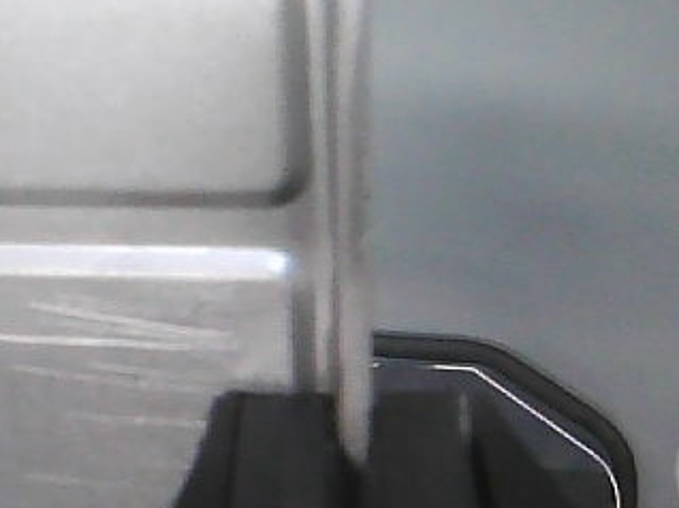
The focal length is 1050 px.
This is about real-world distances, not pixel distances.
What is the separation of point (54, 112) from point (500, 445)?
0.212ft

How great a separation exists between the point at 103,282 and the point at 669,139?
848 millimetres

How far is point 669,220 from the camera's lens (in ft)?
3.024

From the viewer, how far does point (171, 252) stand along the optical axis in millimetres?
130

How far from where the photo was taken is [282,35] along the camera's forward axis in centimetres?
12.0

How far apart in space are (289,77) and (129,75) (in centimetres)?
1.9

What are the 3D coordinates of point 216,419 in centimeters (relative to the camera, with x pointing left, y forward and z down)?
(1.3, 11.4, 1.8)

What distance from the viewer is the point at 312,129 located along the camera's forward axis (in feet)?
0.406

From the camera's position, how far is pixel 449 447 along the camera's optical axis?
106 mm

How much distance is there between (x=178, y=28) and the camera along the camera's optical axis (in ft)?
0.397

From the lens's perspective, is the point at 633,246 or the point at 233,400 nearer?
the point at 233,400

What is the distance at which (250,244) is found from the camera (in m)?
0.129

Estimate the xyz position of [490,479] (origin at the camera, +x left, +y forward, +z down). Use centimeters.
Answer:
(-1.4, 9.9, 2.1)

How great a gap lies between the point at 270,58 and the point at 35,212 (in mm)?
36

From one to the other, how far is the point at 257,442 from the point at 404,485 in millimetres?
16

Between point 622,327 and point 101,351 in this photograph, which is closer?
point 101,351

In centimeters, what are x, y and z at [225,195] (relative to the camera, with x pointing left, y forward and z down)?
(1.4, 12.9, -0.7)

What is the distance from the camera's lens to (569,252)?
0.937 m

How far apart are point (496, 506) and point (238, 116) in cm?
5.5

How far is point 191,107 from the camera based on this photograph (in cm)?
12.4
